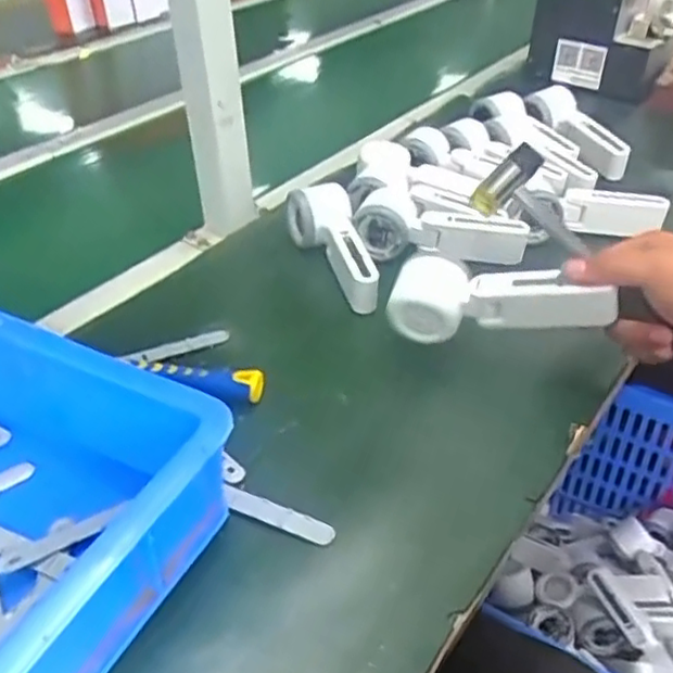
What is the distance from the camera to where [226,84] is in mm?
644

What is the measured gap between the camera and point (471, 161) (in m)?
0.785

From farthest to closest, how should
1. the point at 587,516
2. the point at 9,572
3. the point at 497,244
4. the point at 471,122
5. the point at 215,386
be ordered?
the point at 587,516 > the point at 471,122 > the point at 497,244 > the point at 215,386 > the point at 9,572

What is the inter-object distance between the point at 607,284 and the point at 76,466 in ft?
1.273

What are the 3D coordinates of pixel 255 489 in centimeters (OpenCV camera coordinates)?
(-5.5, 10.3, 47.7)

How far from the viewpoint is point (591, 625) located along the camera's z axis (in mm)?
906

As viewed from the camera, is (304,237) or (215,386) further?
(304,237)

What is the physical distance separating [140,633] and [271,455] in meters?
0.151

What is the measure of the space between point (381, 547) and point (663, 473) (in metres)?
0.812

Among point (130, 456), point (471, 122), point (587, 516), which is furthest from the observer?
point (587, 516)

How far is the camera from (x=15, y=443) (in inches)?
19.63

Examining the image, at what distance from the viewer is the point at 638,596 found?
3.077ft

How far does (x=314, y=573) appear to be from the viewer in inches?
16.80

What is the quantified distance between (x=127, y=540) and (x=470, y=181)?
0.540 metres

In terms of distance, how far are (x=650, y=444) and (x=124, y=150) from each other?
102.2 centimetres

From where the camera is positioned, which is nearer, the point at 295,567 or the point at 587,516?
the point at 295,567

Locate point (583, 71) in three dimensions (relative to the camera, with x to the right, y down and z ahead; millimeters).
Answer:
(367, -395, 1050)

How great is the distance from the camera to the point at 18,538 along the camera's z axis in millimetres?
438

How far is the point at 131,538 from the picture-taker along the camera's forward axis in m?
0.357

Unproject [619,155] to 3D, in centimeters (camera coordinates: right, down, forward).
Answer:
(32.3, -20.7, 80.7)

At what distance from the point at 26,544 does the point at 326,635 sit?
192 mm

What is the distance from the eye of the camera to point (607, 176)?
82.8 cm

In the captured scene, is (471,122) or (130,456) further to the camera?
(471,122)
